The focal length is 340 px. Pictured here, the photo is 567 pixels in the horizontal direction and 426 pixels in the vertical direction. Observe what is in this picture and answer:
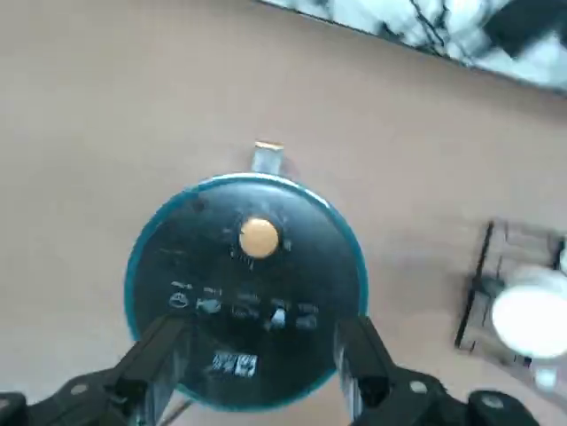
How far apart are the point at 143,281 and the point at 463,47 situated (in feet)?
1.93

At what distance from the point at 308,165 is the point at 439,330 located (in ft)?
1.17

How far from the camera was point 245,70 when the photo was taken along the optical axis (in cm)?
53.5

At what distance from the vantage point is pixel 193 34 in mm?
527

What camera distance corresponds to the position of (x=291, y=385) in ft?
0.98

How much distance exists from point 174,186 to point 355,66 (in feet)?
1.14

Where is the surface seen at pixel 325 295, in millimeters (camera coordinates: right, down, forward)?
(34, 68, 296)

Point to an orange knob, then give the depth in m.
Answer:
(259, 238), 0.269 m

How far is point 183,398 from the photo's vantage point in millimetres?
561

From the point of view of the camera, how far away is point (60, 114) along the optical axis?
523mm

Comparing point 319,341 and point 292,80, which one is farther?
point 292,80

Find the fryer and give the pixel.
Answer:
[249,284]

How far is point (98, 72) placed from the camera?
52.3cm

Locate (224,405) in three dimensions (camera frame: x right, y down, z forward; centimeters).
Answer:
(-5.4, 16.4, 29.6)

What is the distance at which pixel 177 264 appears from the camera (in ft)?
0.94

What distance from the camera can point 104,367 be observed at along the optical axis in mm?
553

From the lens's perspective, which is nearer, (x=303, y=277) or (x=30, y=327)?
(x=303, y=277)

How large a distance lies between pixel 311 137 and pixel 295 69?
0.11 m

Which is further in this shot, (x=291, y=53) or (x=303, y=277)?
(x=291, y=53)
